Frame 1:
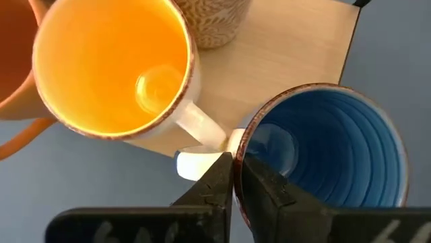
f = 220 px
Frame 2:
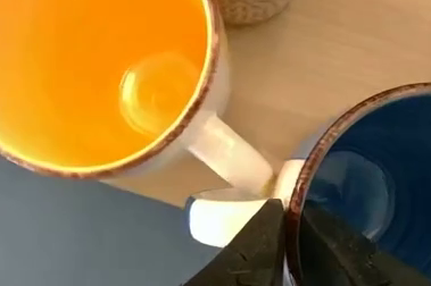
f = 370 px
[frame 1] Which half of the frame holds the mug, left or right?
right
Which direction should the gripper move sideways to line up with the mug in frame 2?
right
